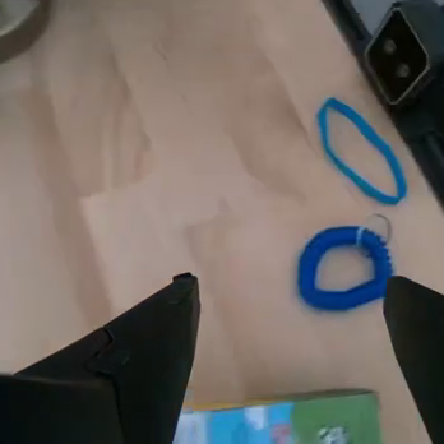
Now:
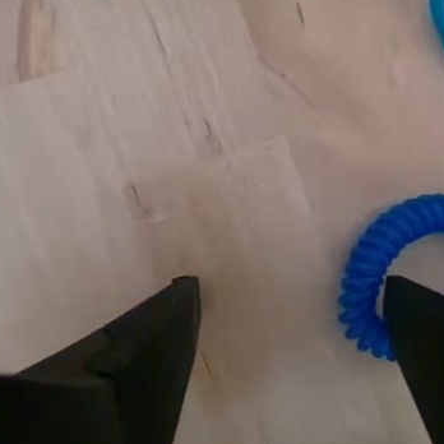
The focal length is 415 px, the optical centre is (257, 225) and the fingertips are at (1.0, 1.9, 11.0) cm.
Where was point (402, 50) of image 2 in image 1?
[313, 163]
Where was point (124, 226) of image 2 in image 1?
[183, 247]
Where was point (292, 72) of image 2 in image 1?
[263, 177]
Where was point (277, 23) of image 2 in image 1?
[254, 157]
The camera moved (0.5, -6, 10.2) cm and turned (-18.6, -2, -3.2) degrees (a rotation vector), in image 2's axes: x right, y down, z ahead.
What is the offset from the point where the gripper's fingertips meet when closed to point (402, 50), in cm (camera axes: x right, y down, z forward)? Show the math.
Match in image 1: (313, 163)
Lens distortion: small
Without the rotation = (313, 163) rotated by (18.6, 2, 3.2) degrees = (343, 16)
Shift in x = 343 − 402 = -59 px
Pixels from centre = 343 − 257 = 86 px
Depth = (focal length × move right − pixels from centre × move ahead) / shift = (415 × 0.5 − 86 × 10.2) / (-59) = (207.5 − 877.2) / (-59) = -669.7 / (-59) = 11.4 cm
Right of the camera = (x − centre x) × depth / focal length = (402 − 257) × 11.4 / 415 = 4.0 cm
Down from the camera = (y − centre y) × depth / focal length = (50 − 225) × 11.4 / 415 = -4.8 cm
From the fingertips = (right, down, depth) − fingertips = (4.0, -4.8, 11.4) − (1.0, 1.9, 11.0) = (3.0, -6.7, 0.4) cm
Between the fingers? no
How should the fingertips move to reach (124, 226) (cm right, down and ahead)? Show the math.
Match in image 1: (183, 247)
Lens distortion: small
Without the rotation = (183, 247) rotated by (18.6, 2, 3.2) degrees = (198, 106)
Shift in y = 106 − 226 = -120 px
Pixels from centre = 106 − 225 = -119 px
Depth = (focal length × move down − pixels from centre × move ahead) / shift = (415 × (-6) − (-119) × 10.2) / (-120) = (-2490 − (-1213.8)) / (-120) = -1276.2 / (-120) = 10.6 cm
Right of the camera = (x − centre x) × depth / focal length = (124 − 257) × 10.6 / 415 = -3.4 cm
Down from the camera = (y − centre y) × depth / focal length = (226 − 225) × 10.6 / 415 = 0.0 cm
From the fingertips = (right, down, depth) − fingertips = (-3.4, 0.0, 10.6) − (1.0, 1.9, 11.0) = (-4.4, -1.9, -0.4) cm
Between the fingers? no
